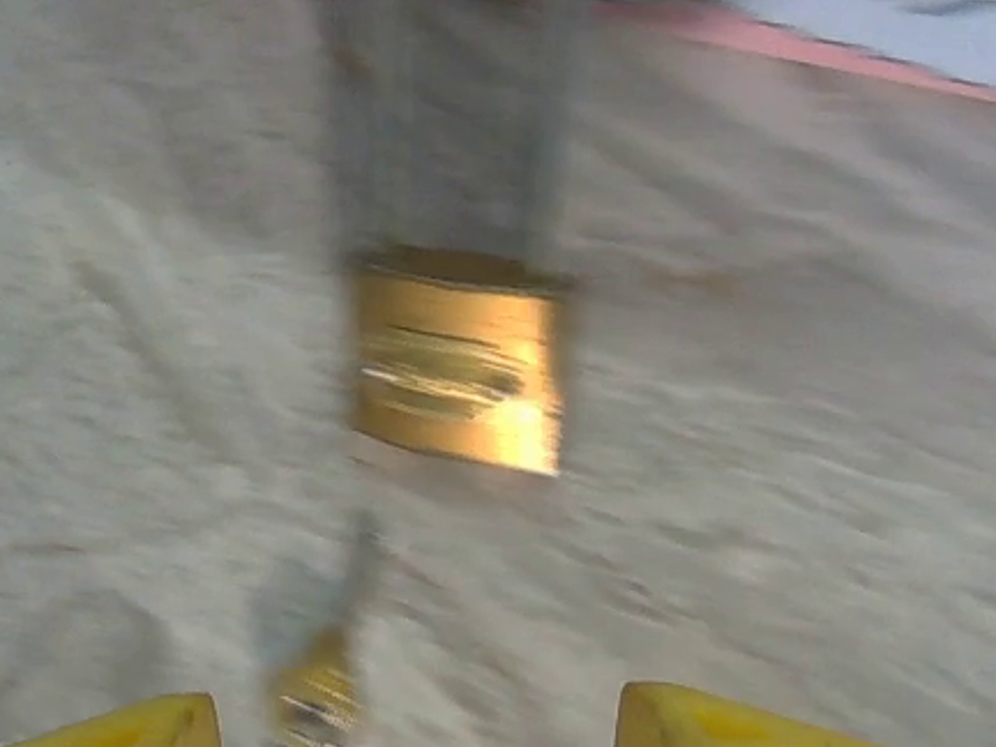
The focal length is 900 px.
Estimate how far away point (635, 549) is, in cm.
12.5
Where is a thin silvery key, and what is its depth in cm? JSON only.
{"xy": [312, 697], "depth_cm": 13.6}
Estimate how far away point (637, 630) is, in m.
0.124
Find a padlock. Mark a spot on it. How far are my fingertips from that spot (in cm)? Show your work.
Where the fingertips would meet: pixel (421, 734), depth ≈ 9.3 cm
Padlock: pixel (462, 328), depth ≈ 11.3 cm
Forward = object depth − fingertip depth = 11.3 − 9.3 = 2.0 cm
Right of the fingertips ≈ 0.5 cm
Down from the fingertips ≈ -4.4 cm
Total distance = √(forward² + right² + down²) = √(2.0² + 0.5² + (-4.4)²) = 4.9 cm
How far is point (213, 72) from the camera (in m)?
0.151
